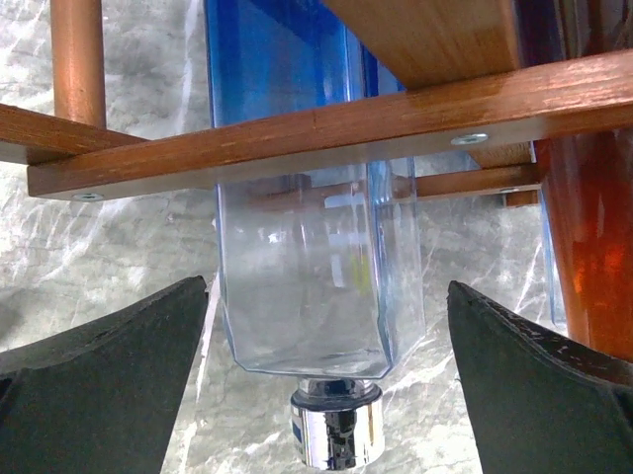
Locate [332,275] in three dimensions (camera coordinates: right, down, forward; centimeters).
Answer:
(0.6, 1.2, 13.9)

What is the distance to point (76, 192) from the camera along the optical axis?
0.381ft

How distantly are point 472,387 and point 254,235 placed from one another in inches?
3.31

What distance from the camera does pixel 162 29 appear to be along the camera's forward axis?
0.704 feet

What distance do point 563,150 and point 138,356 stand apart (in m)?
0.135

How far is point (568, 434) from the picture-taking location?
0.222ft

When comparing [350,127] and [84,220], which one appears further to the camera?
[84,220]

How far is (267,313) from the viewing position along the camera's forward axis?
0.484ft

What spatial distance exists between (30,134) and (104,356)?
0.179ft

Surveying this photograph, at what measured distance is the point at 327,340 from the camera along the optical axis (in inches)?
5.55

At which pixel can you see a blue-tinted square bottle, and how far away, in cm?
(320,268), 14.0 cm

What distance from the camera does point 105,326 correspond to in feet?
0.328

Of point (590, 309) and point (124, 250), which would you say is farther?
point (124, 250)

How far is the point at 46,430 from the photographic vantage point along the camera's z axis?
0.073m

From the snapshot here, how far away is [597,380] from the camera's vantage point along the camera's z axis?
64mm

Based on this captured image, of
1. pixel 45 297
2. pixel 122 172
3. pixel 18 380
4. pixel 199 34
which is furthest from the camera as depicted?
pixel 199 34

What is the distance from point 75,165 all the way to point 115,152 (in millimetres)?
13

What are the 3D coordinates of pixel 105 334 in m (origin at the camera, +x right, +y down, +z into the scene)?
(-0.045, 0.021, 0.095)
